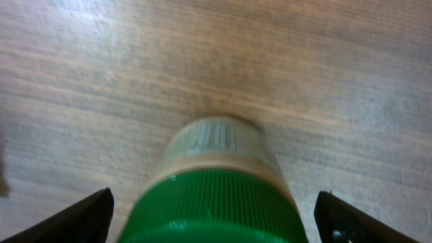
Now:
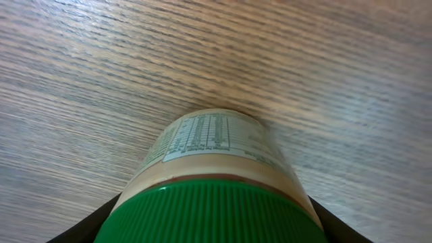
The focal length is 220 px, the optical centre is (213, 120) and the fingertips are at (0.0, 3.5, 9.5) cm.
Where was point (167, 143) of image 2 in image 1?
[187, 142]
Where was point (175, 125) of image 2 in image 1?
[191, 129]
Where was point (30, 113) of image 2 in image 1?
[74, 127]
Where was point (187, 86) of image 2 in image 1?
[201, 98]
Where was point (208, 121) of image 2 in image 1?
[219, 128]
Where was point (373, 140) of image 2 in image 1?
[365, 134]
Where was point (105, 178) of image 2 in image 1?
[135, 178]
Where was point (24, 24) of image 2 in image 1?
[70, 57]
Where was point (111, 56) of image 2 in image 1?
[138, 77]
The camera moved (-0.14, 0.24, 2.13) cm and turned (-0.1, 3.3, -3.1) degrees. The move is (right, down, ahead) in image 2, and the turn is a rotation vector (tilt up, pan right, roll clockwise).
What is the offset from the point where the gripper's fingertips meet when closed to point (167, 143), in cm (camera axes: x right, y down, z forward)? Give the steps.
Same point in image 1: (187, 142)
Lens distortion: small
Corrected for the turn = (187, 142) rotated by (0.1, -3.3, 3.1) degrees = (173, 140)
Shift in x = 173 - 167 = 6 px, too small to triangulate
Estimated depth ≈ 8.4 cm
Right of the camera = (x - centre x) · depth / focal length = (167 - 213) · 8.4 / 220 = -1.8 cm
Down from the camera = (y - centre y) · depth / focal length = (143 - 120) · 8.4 / 220 = 0.9 cm
From the fingertips = (right, down, depth) - fingertips = (-1.8, 0.9, 8.4) - (0.0, 3.5, 9.5) = (-1.8, -2.6, -1.1) cm
Between the fingers? no
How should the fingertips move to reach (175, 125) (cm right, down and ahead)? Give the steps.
Same point in image 1: (191, 129)
Lens distortion: small
Corrected for the turn = (191, 129) rotated by (0.1, -3.3, 3.1) degrees = (178, 127)
Shift in x = 178 - 175 = 3 px, too small to triangulate
Estimated depth ≈ 10.1 cm
Right of the camera = (x - centre x) · depth / focal length = (175 - 213) · 10.1 / 220 = -1.7 cm
Down from the camera = (y - centre y) · depth / focal length = (125 - 120) · 10.1 / 220 = 0.2 cm
From the fingertips = (right, down, depth) - fingertips = (-1.7, 0.2, 10.1) - (0.0, 3.5, 9.5) = (-1.7, -3.3, 0.6) cm
Between the fingers? no
